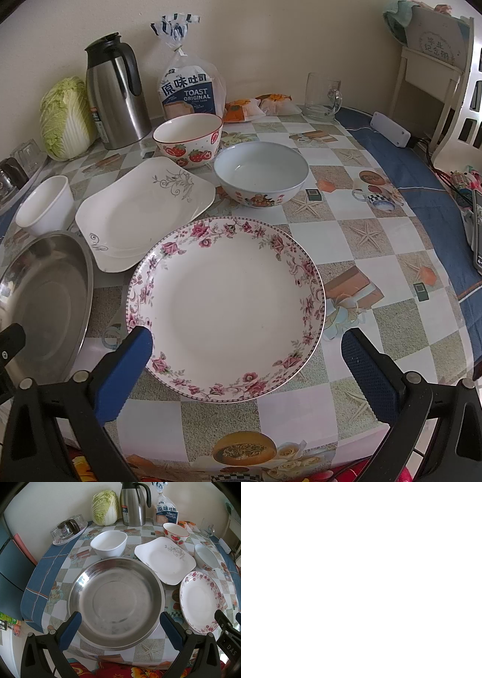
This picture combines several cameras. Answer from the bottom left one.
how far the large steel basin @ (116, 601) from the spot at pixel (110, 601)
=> around 14 millimetres
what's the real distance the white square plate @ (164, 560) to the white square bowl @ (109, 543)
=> around 210 millimetres
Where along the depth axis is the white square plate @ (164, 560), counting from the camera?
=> around 268 millimetres
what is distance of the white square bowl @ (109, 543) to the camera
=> around 328 millimetres
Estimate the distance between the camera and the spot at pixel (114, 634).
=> around 192 millimetres
